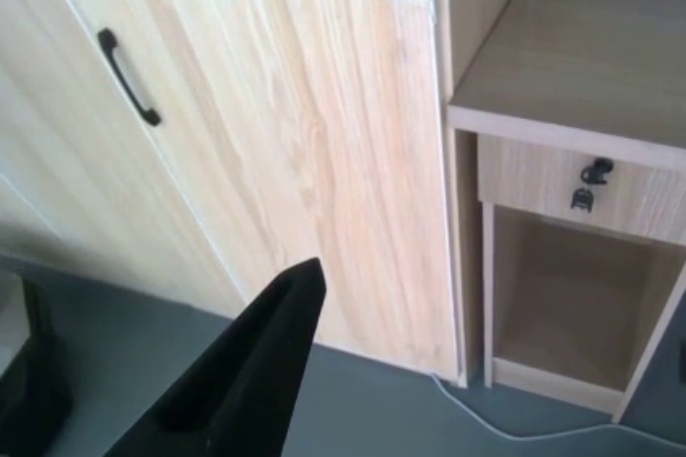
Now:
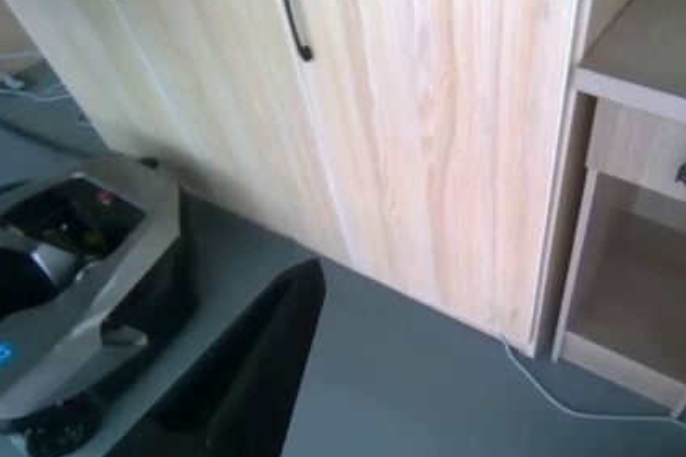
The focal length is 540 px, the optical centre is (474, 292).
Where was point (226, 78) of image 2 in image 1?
[69, 150]
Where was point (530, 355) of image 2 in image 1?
[463, 385]
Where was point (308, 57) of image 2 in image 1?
[155, 121]
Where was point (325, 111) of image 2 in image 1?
[190, 174]
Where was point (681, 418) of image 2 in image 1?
[623, 422]
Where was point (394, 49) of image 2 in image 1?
[249, 105]
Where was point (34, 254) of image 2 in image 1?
out of view
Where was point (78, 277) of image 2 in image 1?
out of view
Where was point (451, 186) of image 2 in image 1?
[343, 236]
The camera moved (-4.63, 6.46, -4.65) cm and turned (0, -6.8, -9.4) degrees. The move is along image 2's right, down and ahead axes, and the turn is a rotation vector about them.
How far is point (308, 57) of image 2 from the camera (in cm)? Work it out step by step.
In image 1: (155, 121)
Lens distortion: small
Without the rotation = (155, 121) rotated by (0, 6.8, 9.4) degrees = (265, 89)
Disparity in x = 265 - 308 = -43 px
Pixels from centre = 265 - 474 = -209 px
Depth = (focal length * move right - pixels from centre * move ahead) / disparity = (540 * (-4.63) - (-209) * (-4.65)) / (-43) = (-2500.2 - 971.85) / (-43) = -3472.05 / (-43) = 80.7 cm
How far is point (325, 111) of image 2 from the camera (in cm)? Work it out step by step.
In image 1: (190, 174)
Lens distortion: small
Without the rotation = (190, 174) rotated by (0, 6.8, 9.4) degrees = (288, 142)
Disparity in x = 288 - 325 = -37 px
Pixels from centre = 288 - 474 = -186 px
Depth = (focal length * move right - pixels from centre * move ahead) / disparity = (540 * (-4.63) - (-186) * (-4.65)) / (-37) = (-2500.2 - 864.9) / (-37) = -3365.1 / (-37) = 90.9 cm
